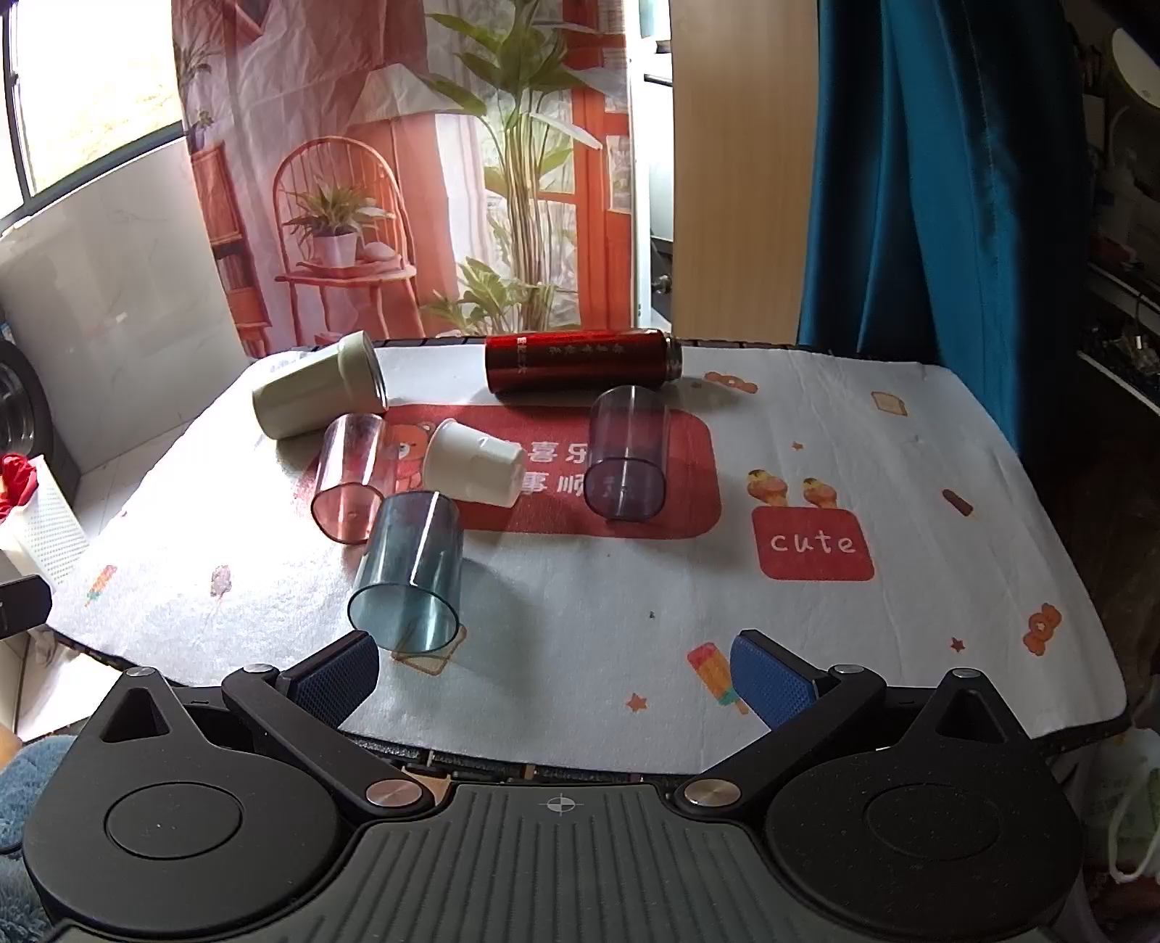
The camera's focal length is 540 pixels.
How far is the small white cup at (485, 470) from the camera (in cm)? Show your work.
Actual size ≈ 7.8 cm
Endpoints: (426, 449), (522, 484)
Apparent size = √((522 - 426)² + (484 - 449)²) = 102 px
Depth = focal length · actual size / apparent size = 540 · 7.8 / 102 = 41.3 cm
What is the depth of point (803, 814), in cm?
5.0
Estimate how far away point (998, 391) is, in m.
0.433
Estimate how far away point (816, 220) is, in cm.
57.0
